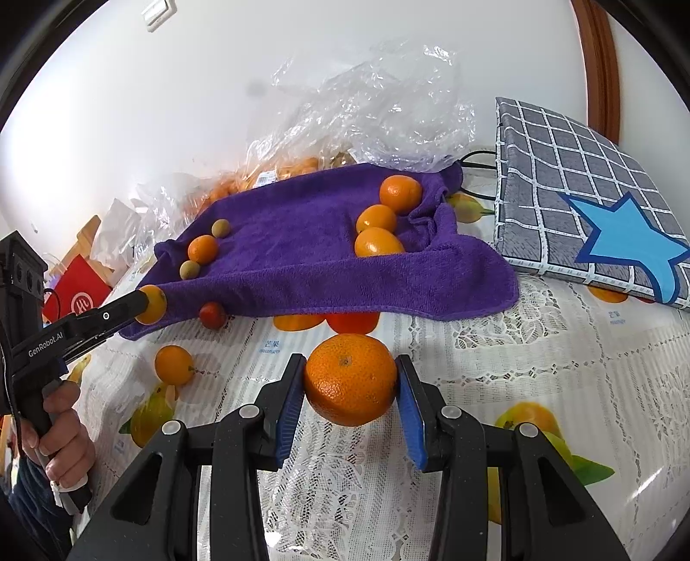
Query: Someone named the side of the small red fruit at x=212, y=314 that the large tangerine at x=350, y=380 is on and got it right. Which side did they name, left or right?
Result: Right
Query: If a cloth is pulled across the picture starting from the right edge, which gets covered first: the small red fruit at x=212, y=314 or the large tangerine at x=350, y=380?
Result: The large tangerine
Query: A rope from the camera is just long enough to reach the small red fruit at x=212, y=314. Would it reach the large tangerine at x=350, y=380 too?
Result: Yes
